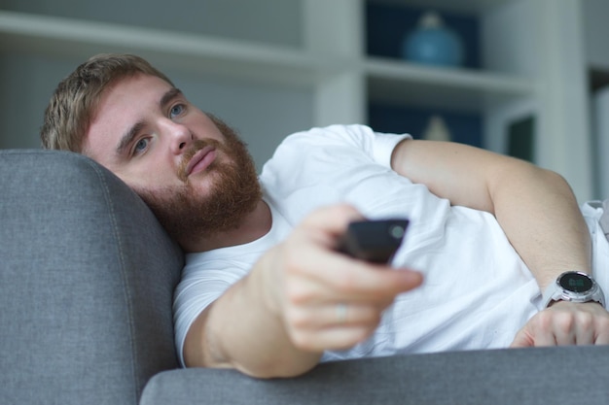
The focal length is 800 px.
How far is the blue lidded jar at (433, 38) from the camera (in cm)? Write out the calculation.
Opposite edges: (402, 46), (464, 46)
True size ≈ 25.7 cm
Size in the image = 464 − 402 = 62 px
Distance = focal length × true size ÷ size in the image = 800 × 25.7 ÷ 62 = 331.6 cm
